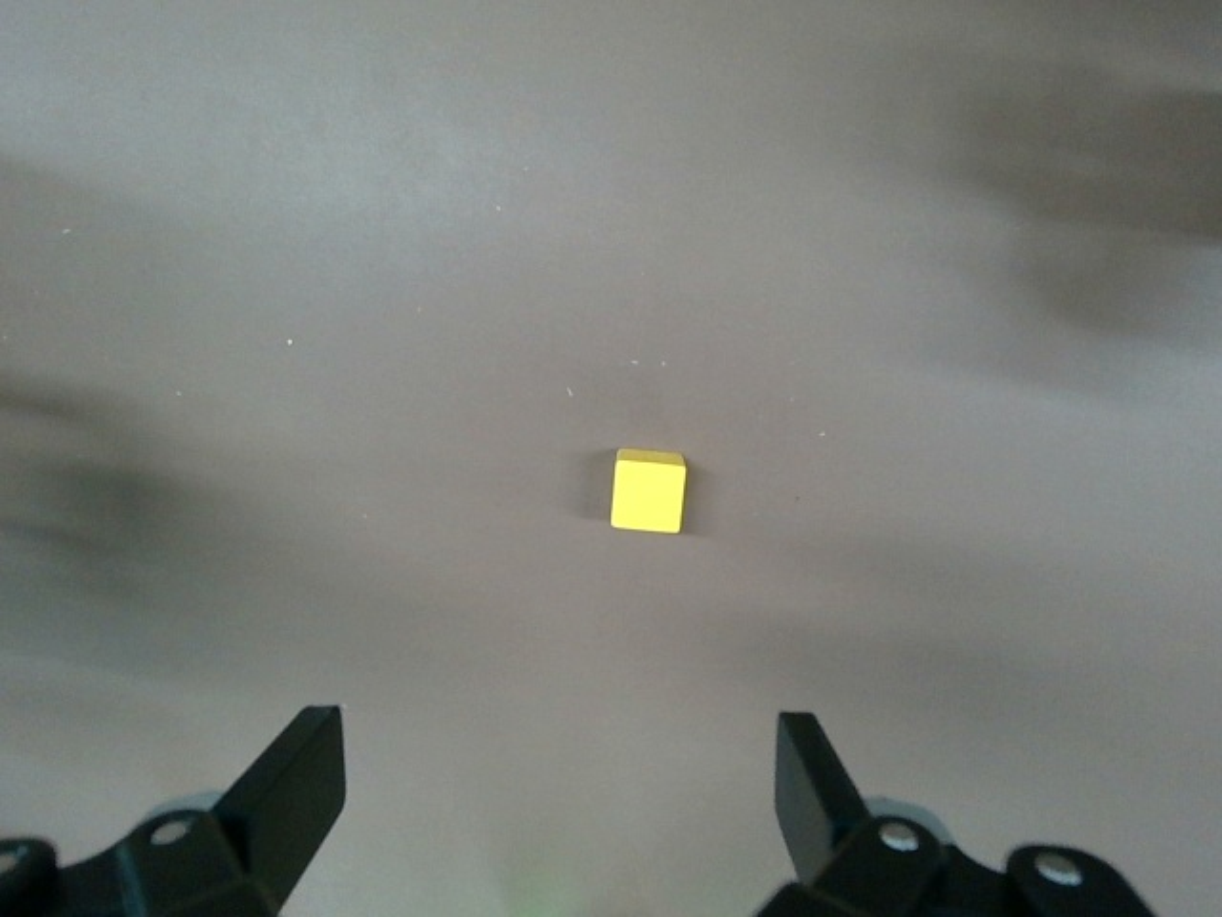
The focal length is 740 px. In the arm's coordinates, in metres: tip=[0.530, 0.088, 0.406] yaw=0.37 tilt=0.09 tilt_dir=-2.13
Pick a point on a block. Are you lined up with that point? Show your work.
Block: at (652, 478)
Spot straight below the gripper: (632, 455)
Error right in the picture ≈ 0.014 m
Error up in the picture ≈ -0.014 m
Picture right, in the arm's axes = (cos(yaw), sin(yaw)) = (cos(0.37), sin(0.37)) = (0.932, 0.362)
Picture up, in the arm's axes = (-sin(yaw), cos(yaw)) = (-0.362, 0.932)
Move = error right × picture right + error up × picture up = 0.014 × (0.932, 0.362) + (-0.014) × (-0.362, 0.932) = (0.018, -0.008) m
Target = tip + move = (0.530, 0.088) + (0.018, -0.008) = (0.548, 0.080) m
Distance to move = √(0.018² + (-0.008)²) = 0.01970 m
Lined up (within 0.02 m)? 0.01970 < 0.02, so yes
